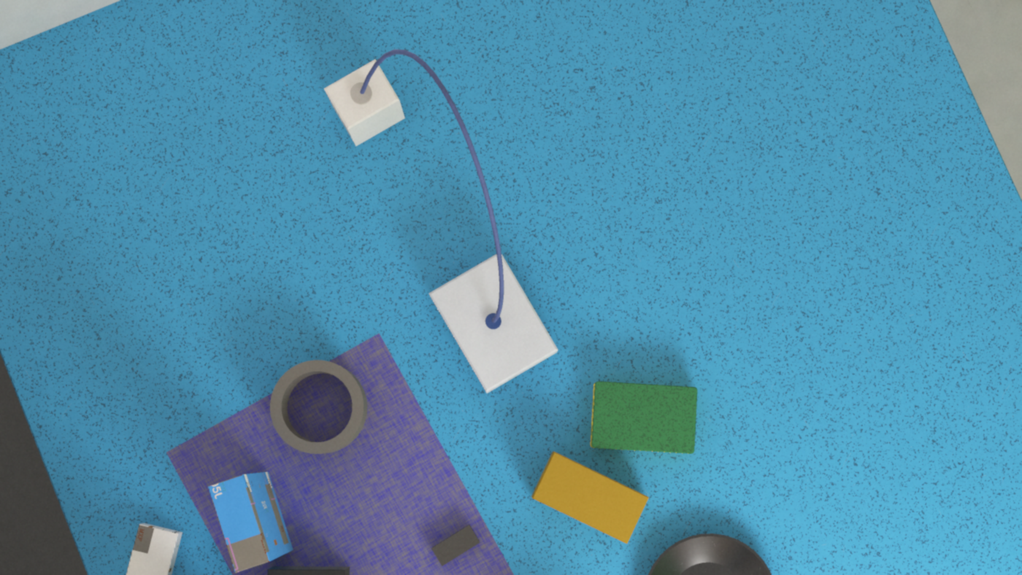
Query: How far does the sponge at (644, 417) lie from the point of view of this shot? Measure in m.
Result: 1.75 metres
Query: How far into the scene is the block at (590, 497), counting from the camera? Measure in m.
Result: 1.71 metres
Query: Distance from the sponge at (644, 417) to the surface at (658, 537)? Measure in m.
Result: 0.13 metres
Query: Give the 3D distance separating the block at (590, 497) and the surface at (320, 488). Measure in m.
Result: 0.30 metres
